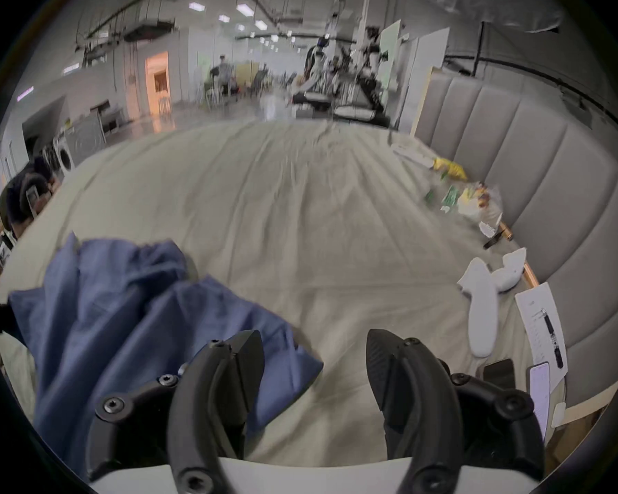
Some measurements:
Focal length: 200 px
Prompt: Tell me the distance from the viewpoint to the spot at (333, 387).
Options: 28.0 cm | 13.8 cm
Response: 13.8 cm

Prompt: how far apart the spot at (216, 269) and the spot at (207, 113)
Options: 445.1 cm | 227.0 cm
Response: 445.1 cm

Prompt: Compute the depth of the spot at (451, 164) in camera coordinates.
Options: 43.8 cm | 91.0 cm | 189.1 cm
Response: 43.8 cm

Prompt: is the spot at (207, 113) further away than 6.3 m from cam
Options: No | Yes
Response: No

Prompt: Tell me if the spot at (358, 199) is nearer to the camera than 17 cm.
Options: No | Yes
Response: No

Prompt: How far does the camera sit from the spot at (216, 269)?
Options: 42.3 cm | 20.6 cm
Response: 20.6 cm

